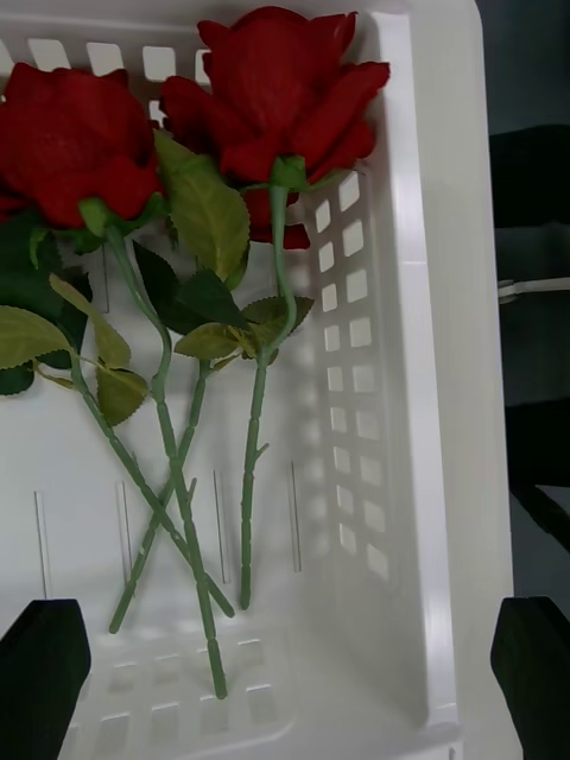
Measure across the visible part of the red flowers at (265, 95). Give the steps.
Real span ≈ 9.9 cm
Edges: (162, 101), (381, 90)
Span in the image = √((381 - 162)² + (101 - 90)²) = 219 px
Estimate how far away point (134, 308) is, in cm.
28.4
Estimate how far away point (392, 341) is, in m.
0.218
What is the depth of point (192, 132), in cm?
21.7
